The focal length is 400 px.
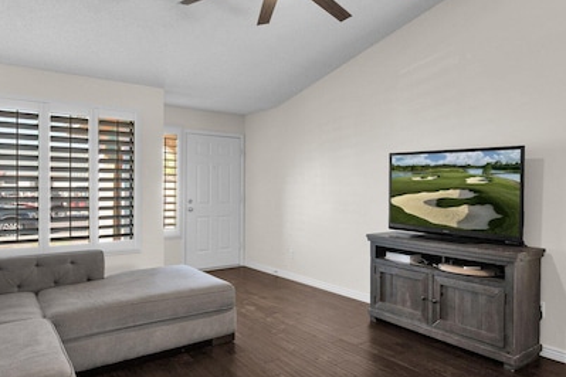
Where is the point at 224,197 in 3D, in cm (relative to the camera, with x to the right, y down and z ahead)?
(-89, 14, 617)

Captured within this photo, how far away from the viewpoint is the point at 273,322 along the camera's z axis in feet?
12.1

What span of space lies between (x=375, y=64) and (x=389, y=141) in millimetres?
862

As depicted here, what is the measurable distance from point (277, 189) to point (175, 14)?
9.62 ft

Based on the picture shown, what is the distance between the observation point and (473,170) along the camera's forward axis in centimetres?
323

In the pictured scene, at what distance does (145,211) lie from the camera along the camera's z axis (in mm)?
4579

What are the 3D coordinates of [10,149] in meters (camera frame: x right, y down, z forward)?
(-2.57, -0.37, 3.81)

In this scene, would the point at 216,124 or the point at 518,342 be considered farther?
the point at 216,124

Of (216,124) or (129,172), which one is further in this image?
(216,124)

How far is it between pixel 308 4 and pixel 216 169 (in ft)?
10.4

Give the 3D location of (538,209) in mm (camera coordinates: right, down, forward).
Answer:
(1960, 159, 3092)

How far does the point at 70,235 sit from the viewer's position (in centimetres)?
410

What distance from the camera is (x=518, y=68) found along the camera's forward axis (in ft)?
10.6

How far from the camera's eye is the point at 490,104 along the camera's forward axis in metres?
3.39

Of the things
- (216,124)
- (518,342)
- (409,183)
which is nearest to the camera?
(518,342)

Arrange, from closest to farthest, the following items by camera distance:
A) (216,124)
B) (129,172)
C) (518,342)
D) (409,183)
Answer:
(518,342) < (409,183) < (129,172) < (216,124)

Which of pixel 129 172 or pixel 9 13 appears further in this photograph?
pixel 129 172

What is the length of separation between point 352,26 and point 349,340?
2870 millimetres

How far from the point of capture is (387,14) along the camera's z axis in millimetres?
3794

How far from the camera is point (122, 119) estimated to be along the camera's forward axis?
444 cm

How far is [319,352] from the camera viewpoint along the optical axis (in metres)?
3.04

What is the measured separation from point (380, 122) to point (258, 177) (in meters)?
2.37

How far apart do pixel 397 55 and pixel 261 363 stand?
10.4 feet
